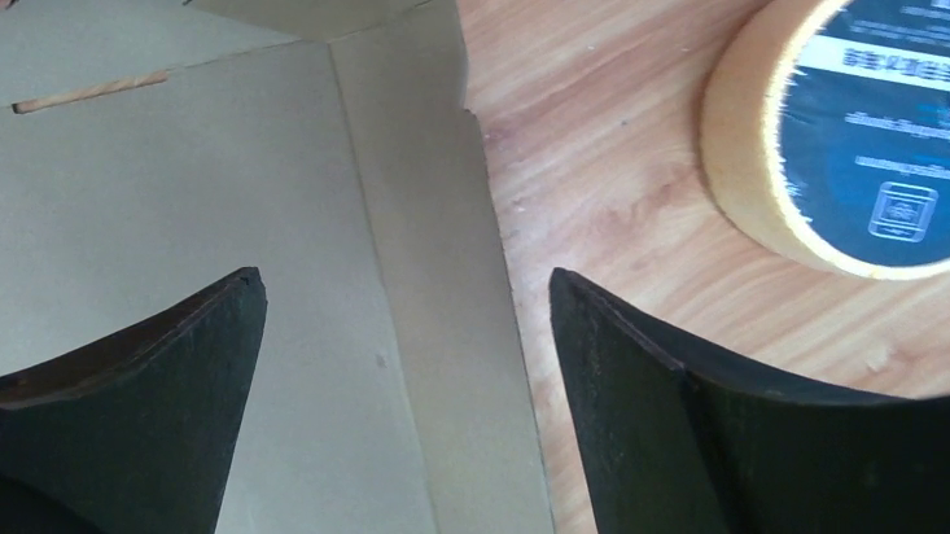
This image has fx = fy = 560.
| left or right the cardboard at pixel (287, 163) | Left |
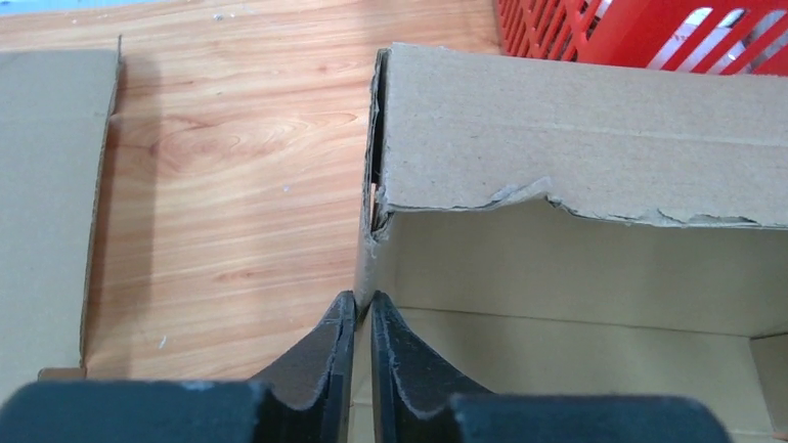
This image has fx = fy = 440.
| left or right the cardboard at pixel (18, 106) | Left |
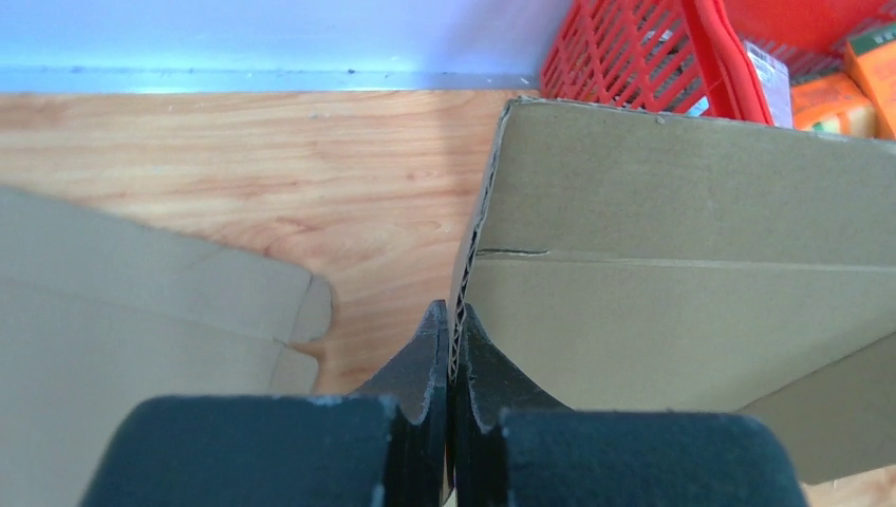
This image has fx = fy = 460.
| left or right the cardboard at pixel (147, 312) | Left |
